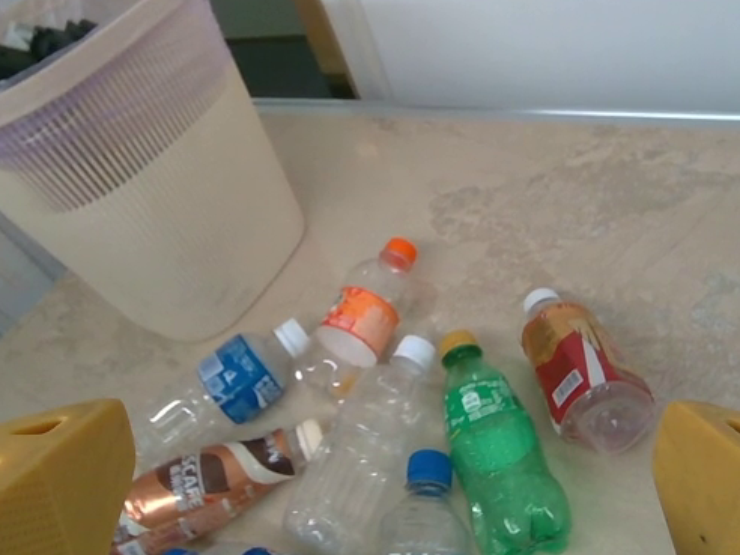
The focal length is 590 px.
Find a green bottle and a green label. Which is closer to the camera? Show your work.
Green bottle: at (516, 500), depth ≈ 34.7 cm
Green label: at (486, 397), depth ≈ 38.9 cm
Depths: 34.7 < 38.9
Answer: green bottle
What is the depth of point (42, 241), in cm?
50.8
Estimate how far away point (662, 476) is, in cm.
9.2
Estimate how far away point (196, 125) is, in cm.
49.9
